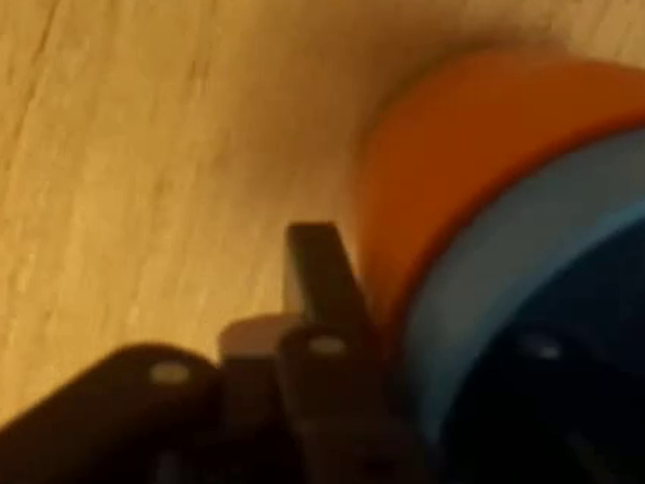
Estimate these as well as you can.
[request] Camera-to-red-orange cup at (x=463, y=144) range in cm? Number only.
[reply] 16.5
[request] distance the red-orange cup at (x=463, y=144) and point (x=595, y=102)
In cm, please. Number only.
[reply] 2.0
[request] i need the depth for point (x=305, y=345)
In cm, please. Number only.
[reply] 13.1
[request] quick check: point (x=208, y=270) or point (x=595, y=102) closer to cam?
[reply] point (x=595, y=102)
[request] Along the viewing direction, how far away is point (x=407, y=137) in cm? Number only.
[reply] 19.0
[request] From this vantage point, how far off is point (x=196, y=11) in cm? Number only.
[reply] 20.1
